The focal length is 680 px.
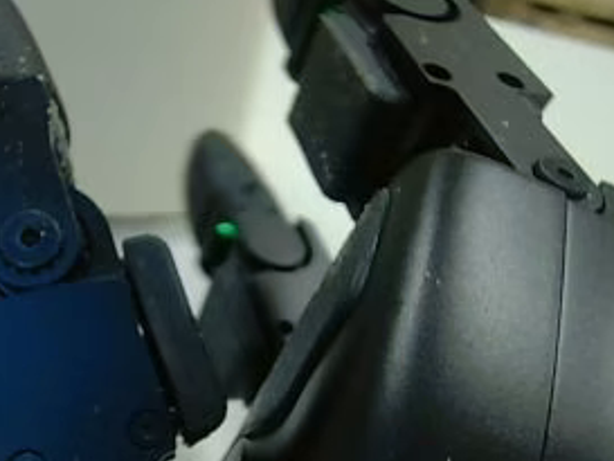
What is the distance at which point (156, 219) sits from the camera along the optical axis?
0.823 ft

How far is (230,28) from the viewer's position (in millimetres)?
217

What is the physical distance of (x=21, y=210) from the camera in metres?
0.07

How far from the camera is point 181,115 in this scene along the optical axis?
0.23 meters

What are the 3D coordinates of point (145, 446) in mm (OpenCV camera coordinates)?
(-16, 22, 65)

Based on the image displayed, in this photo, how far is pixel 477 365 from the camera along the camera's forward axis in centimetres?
6.0

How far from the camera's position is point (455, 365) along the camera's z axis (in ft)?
0.19

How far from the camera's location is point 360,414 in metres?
0.06

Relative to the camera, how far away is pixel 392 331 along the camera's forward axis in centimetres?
6.1

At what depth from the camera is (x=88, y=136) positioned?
22.4cm
